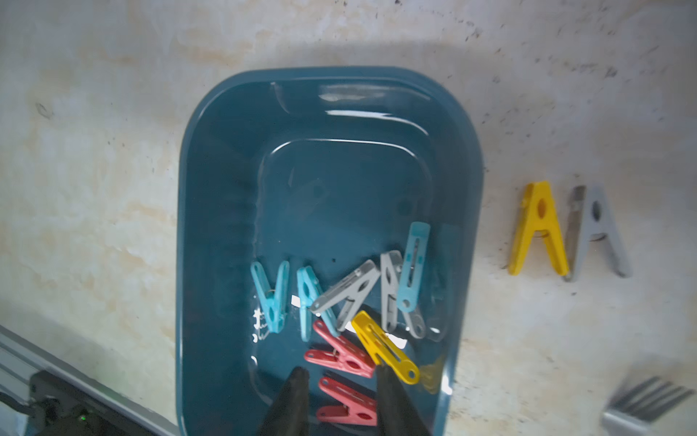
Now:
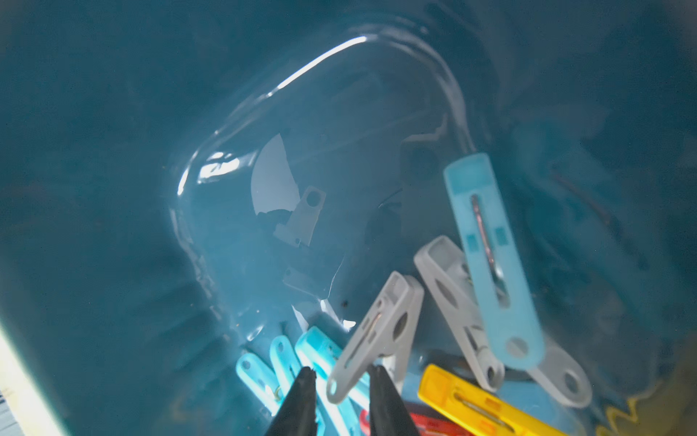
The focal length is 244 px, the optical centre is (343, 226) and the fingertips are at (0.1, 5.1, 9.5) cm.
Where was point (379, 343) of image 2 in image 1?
[350, 290]
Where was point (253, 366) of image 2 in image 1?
[259, 271]
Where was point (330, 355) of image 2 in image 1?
[315, 285]
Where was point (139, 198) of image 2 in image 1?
[256, 146]
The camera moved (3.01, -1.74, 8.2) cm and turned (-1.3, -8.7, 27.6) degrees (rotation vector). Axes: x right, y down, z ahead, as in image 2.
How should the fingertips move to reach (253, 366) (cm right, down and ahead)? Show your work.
In image 1: (259, 271)
Lens distortion: small
Without the rotation = (259, 271) rotated by (1.3, 8.7, -27.6) degrees = (325, 288)
Shift in y = 288 − 366 = -78 px
Pixels from centre = 288 − 226 = 62 px
Depth = (focal length × move down − pixels from centre × move ahead) ÷ shift = (244 × (-1.74) − 62 × 8.2) ÷ (-78) = (-424.56 − 508.4) ÷ (-78) = -932.96 ÷ (-78) = 12.0 cm
Right of the camera ≈ -4.4 cm
Down from the camera ≈ 6.4 cm
From the fingertips = (right, down, depth) − fingertips = (-4.4, 6.4, 12.0) − (0.1, 5.1, 9.5) = (-4.5, 1.3, 2.5) cm
Between the fingers? no
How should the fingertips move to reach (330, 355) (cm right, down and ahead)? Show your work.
In image 1: (315, 285)
Lens distortion: small
Without the rotation = (315, 285) rotated by (1.3, 8.7, -27.6) degrees = (380, 277)
Shift in y = 277 − 355 = -78 px
Pixels from centre = 277 − 226 = 51 px
Depth = (focal length × move down − pixels from centre × move ahead) ÷ shift = (244 × (-1.74) − 51 × 8.2) ÷ (-78) = (-424.56 − 418.2) ÷ (-78) = -842.76 ÷ (-78) = 10.8 cm
Right of the camera ≈ -0.6 cm
Down from the camera ≈ 5.3 cm
From the fingertips = (right, down, depth) − fingertips = (-0.6, 5.3, 10.8) − (0.1, 5.1, 9.5) = (-0.7, 0.2, 1.3) cm
Between the fingers? maybe
